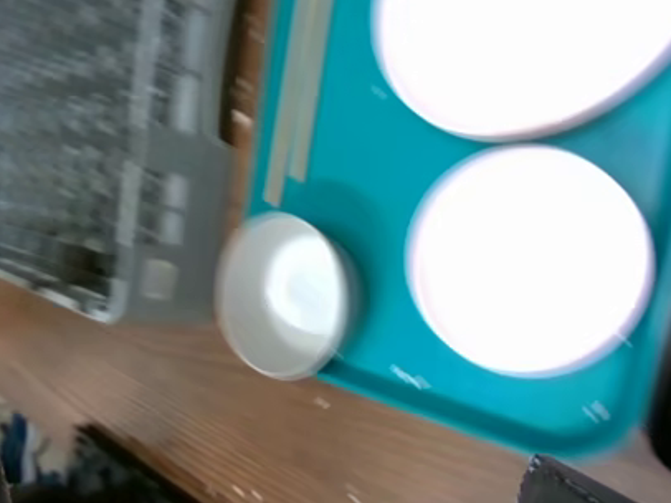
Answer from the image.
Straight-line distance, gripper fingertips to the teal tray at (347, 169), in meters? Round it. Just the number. 0.35
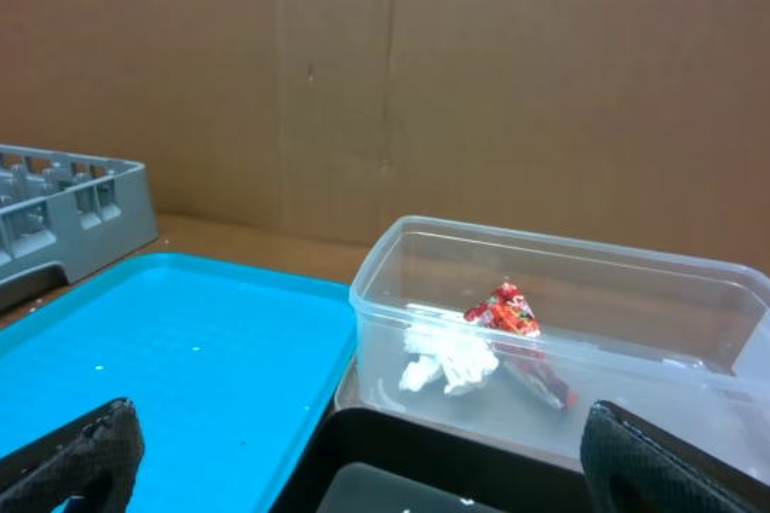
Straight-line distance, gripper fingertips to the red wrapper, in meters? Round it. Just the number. 0.35
